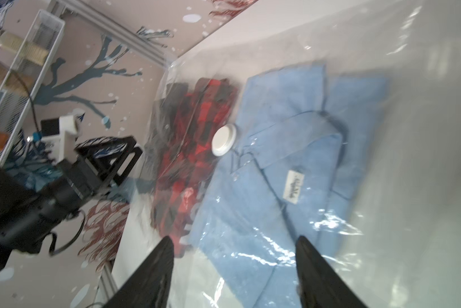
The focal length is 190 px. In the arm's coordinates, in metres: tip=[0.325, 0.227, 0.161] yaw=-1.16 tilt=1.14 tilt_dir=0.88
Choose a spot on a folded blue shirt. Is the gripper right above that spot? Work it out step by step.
Folded blue shirt: at (297, 150)
Going straight down, the gripper lands at: (334, 246)
Offset right in the image ~ -0.012 m
Offset up in the image ~ 0.093 m
Image right, in the arm's axes = (cos(yaw), sin(yaw)) = (cos(-1.16), sin(-1.16)) = (0.399, -0.917)
Image up, in the arm's axes = (-sin(yaw), cos(yaw)) = (0.917, 0.399)
Move = offset right * image right + offset up * image up = -0.012 * (0.399, -0.917) + 0.093 * (0.917, 0.399) = (0.080, 0.048) m
Target = tip + move = (0.325, 0.227) + (0.080, 0.048) = (0.405, 0.275) m
Length of the move = sqrt(0.080**2 + 0.048**2) = 0.093 m
Lined up (within 0.02 m)? 0.093 >= 0.02, so no
